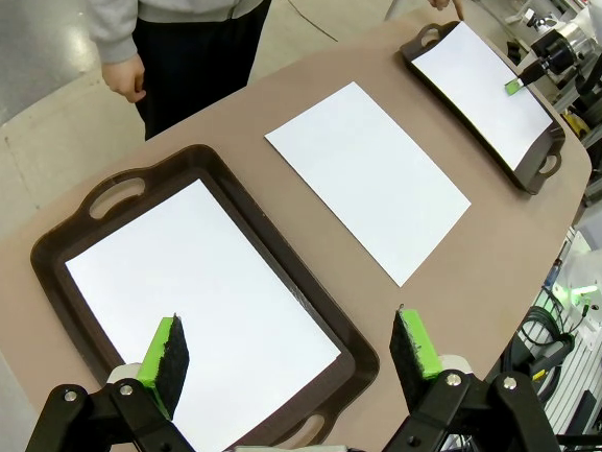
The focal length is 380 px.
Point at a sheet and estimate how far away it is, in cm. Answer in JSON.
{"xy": [368, 171], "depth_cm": 56.9}
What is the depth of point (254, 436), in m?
0.390
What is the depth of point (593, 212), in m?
1.487
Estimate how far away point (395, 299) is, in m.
0.498
